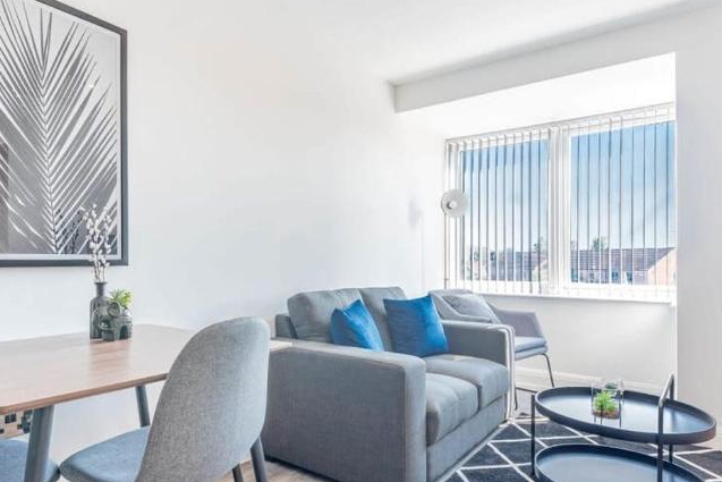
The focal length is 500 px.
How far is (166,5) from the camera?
237 centimetres

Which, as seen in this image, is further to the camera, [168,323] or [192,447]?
[168,323]

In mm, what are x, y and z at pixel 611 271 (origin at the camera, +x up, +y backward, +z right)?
(-265, -4098, 1994)

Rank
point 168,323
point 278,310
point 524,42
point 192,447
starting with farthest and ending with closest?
1. point 524,42
2. point 278,310
3. point 168,323
4. point 192,447

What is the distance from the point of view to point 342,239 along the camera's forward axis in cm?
354

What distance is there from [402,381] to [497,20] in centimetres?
230

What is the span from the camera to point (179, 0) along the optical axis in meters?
2.43

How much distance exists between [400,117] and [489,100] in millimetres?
738

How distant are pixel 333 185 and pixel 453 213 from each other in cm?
148

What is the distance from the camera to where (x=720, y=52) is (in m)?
3.01

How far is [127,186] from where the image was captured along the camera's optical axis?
6.90ft

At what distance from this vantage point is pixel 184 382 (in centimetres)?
114

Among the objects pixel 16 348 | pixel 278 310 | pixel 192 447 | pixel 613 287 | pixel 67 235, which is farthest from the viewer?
pixel 613 287

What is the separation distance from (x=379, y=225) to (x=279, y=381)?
1802 mm

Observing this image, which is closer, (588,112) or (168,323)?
(168,323)

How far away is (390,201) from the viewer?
13.6 ft

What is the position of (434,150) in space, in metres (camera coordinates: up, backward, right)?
(0.83, -4.79, 0.67)

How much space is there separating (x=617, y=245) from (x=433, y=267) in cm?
150

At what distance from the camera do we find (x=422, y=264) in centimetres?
453

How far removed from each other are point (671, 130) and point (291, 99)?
9.38 ft

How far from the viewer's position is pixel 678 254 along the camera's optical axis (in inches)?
120

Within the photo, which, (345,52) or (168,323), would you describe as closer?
(168,323)

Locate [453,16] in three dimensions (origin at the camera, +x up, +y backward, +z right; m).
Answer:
(1.31, -3.11, 0.54)
